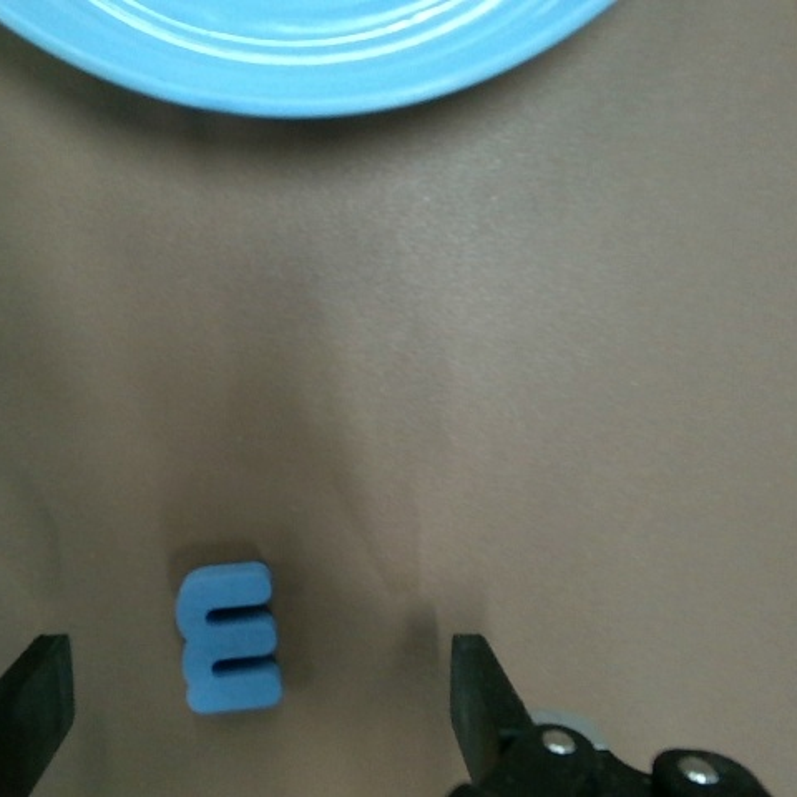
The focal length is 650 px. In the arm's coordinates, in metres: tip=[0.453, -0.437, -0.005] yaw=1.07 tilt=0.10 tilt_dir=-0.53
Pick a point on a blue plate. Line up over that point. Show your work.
Blue plate: at (238, 57)
Going straight down, the gripper lands at: (263, 649)
Offset right in the image ~ -0.002 m
Offset up in the image ~ 0.138 m
Image right, in the arm's axes = (cos(yaw), sin(yaw)) = (cos(1.07), sin(1.07)) = (0.480, 0.877)
Image up, in the arm's axes = (-sin(yaw), cos(yaw)) = (-0.877, 0.480)
Move = offset right * image right + offset up * image up = -0.002 * (0.480, 0.877) + 0.138 * (-0.877, 0.480) = (-0.122, 0.064) m
New position = tip + move = (0.453, -0.437) + (-0.122, 0.064) = (0.331, -0.373) m
Distance to move = sqrt((-0.122)**2 + 0.064**2) = 0.138 m
Lined up to begin with (within 0.02 m)? 0.138 >= 0.02, so no
